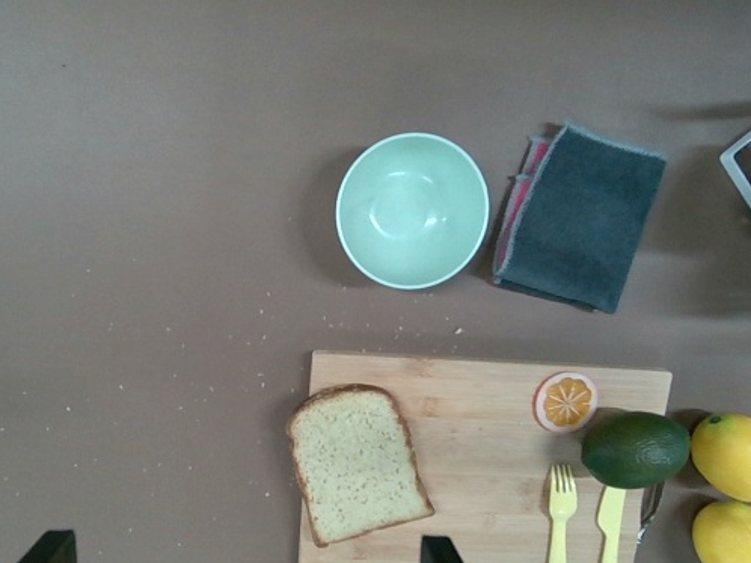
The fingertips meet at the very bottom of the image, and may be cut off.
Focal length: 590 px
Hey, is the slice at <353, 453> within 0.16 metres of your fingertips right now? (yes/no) no
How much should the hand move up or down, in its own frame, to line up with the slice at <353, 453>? down by 0.086 metres
